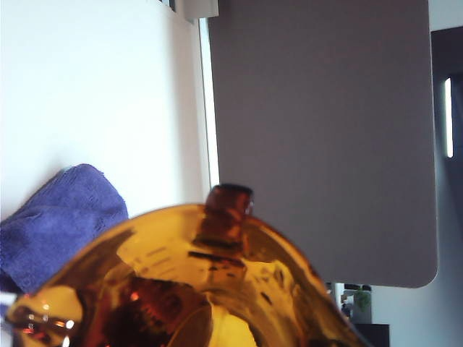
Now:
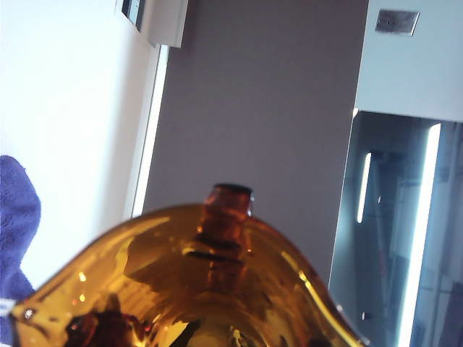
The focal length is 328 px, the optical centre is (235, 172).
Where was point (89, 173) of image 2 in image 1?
[162, 165]
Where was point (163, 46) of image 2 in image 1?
[201, 20]
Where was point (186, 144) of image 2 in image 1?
[246, 115]
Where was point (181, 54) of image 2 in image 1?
[222, 19]
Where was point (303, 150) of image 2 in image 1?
[376, 89]
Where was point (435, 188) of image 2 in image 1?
out of view
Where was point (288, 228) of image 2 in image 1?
[375, 178]
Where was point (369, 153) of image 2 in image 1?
[447, 79]
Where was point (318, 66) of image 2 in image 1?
out of view
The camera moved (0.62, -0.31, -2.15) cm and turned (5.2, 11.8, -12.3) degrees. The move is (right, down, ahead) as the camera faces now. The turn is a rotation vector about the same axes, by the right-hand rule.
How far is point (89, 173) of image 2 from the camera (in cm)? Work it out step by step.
Same point in image 1: (162, 165)
Lens distortion: small
With the camera's turn undone = (162, 165) rotated by (-5.2, -11.8, 12.3) degrees = (87, 171)
Disparity in x = 87 - 89 = -2 px, too small to triangulate
Depth: about 43.6 cm
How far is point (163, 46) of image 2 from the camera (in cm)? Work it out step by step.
Same point in image 1: (201, 20)
Lens distortion: small
With the camera's turn undone = (201, 20) rotated by (-5.2, -11.8, 12.3) degrees = (164, 40)
Disparity in y = 40 - 46 = -6 px, too small to triangulate
Depth: about 58.4 cm
